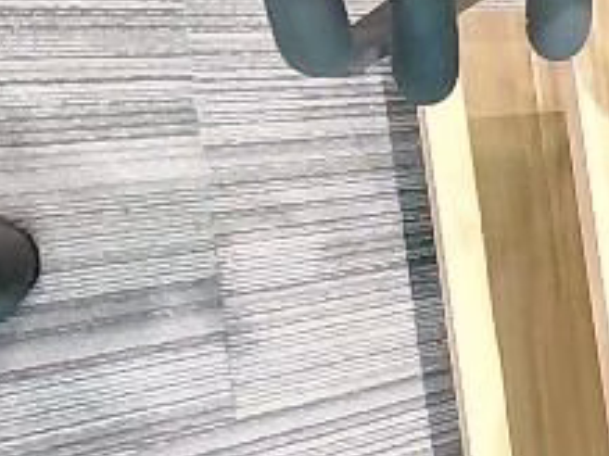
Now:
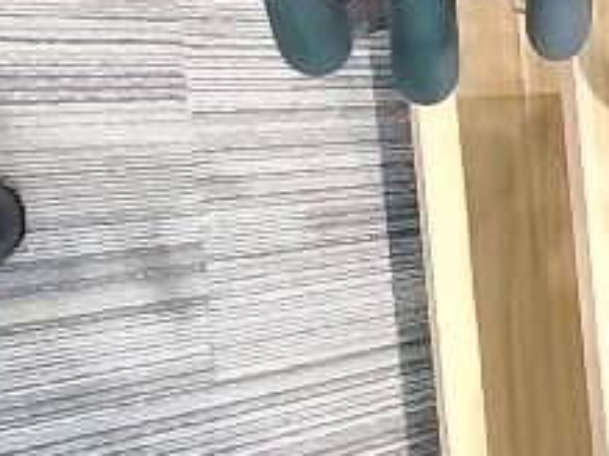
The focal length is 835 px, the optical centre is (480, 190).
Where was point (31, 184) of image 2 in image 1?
[46, 226]
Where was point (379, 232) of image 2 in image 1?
[398, 260]
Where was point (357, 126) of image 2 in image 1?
[371, 154]
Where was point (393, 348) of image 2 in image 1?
[417, 379]
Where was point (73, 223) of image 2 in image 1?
[88, 263]
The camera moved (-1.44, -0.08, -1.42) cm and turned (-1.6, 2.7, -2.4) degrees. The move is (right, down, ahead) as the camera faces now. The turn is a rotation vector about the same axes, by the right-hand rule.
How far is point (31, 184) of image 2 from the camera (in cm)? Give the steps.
In image 1: (46, 226)
Lens distortion: small
With the camera's turn undone = (46, 226) rotated by (1.6, -2.7, 2.4) degrees = (-6, 184)
Disparity in x = -6 - 31 = -37 px
Pixels from centre = -6 - 480 = -486 px
Depth = (focal length * move right - pixels from centre * move ahead) / disparity = (835 * (-1.44) - (-486) * (-1.42)) / (-37) = (-1202.4 - 690.12) / (-37) = -1892.52 / (-37) = 51.1 cm
